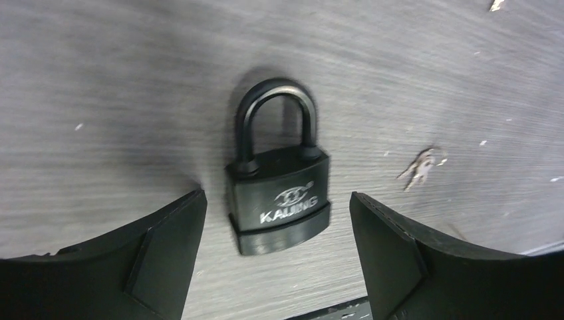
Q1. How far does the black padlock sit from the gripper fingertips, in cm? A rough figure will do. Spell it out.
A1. two centimetres

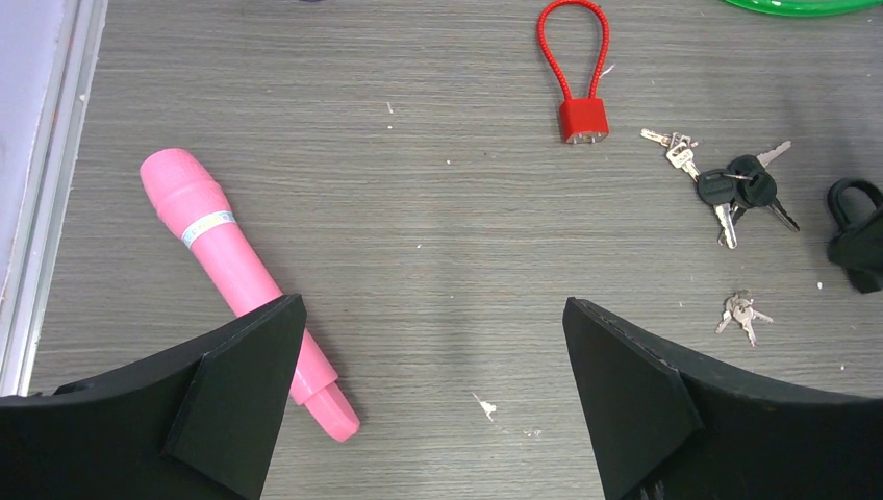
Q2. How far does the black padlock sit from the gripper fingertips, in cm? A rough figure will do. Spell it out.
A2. thirty-five centimetres

